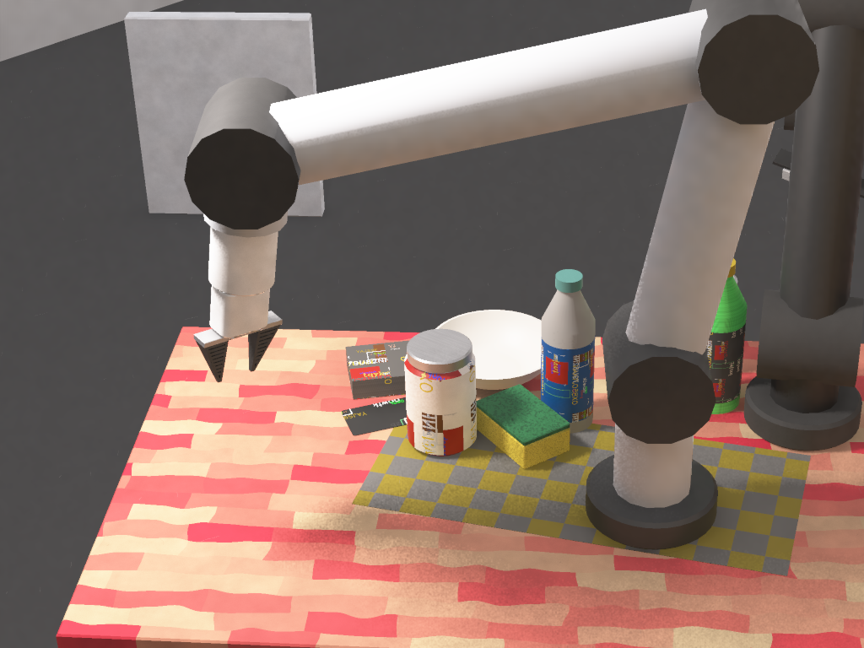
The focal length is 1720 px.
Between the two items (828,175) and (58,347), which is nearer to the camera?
(828,175)

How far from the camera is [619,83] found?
5.070ft

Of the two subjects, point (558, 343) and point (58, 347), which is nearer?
point (558, 343)

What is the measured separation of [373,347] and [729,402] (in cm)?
43.2

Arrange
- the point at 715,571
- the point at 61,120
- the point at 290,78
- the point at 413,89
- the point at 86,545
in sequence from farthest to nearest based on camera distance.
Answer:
1. the point at 61,120
2. the point at 290,78
3. the point at 86,545
4. the point at 715,571
5. the point at 413,89

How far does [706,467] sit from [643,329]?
11.03 inches

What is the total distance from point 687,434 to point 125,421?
192.1cm

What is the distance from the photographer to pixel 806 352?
6.168 ft

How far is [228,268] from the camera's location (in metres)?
1.67

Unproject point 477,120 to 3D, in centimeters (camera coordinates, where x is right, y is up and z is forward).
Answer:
(4.2, 18.6, 156.8)

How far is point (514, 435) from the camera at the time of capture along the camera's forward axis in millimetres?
1908

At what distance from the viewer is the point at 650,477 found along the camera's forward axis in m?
1.77

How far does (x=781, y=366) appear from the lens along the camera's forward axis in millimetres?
1896

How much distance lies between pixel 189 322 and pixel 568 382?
1.94 metres

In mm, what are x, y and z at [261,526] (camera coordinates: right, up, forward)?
(-183, -217, 1842)

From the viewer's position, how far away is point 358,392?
2038mm

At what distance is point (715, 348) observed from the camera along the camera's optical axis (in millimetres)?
1950
